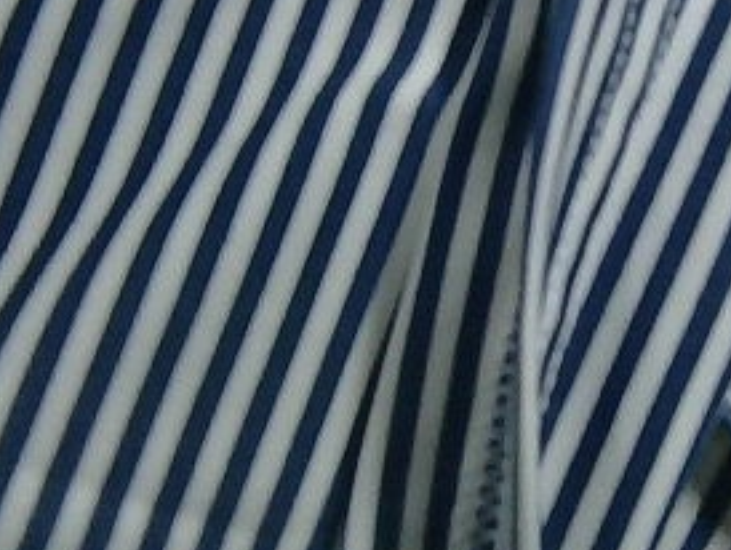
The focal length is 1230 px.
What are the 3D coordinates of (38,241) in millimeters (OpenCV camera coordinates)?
(-38, -4, 152)

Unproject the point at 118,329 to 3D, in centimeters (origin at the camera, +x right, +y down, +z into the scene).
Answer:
(-2.8, 0.6, 14.9)

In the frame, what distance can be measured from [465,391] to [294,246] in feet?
0.088

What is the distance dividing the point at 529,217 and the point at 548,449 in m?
0.027

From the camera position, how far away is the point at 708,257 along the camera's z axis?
14.4 cm

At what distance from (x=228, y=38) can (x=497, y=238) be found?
0.136 ft

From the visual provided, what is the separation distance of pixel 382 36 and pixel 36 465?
6.5 centimetres

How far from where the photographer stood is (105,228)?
15.1cm

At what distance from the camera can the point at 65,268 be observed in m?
0.150

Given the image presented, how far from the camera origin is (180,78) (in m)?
0.155

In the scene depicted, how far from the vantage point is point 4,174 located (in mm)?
153

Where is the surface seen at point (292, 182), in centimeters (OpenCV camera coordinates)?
(-0.9, -1.1, 15.1)

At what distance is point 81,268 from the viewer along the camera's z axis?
0.150 metres

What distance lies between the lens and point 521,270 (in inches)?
5.67

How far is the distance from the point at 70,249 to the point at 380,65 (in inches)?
1.68

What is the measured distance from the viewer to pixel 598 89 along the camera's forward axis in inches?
5.67

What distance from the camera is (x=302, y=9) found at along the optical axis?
155mm

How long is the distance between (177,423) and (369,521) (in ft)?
0.083
